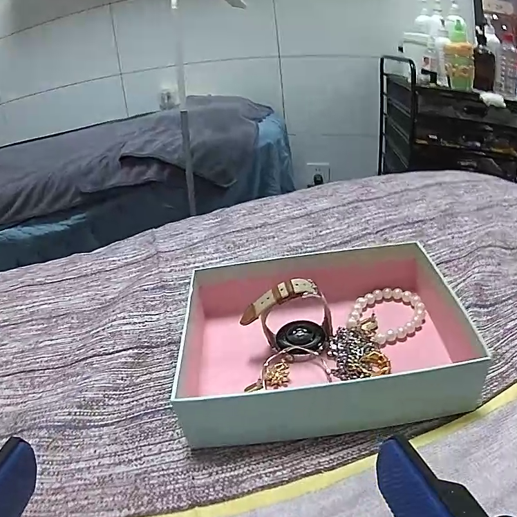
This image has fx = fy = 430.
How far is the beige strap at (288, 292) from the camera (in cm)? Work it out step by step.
Real span ≈ 5.5 cm
Opposite edges: (244, 312), (313, 282)
Span in pixels = sqrt((313 - 244)^2 + (312 - 282)^2) = 75 px
Distance from the camera = focal length * real span / span in pixels = 430 * 5.5 / 75 = 31.5 cm
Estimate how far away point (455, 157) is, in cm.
88.9
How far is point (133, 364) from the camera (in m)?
0.346
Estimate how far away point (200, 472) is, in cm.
25.5
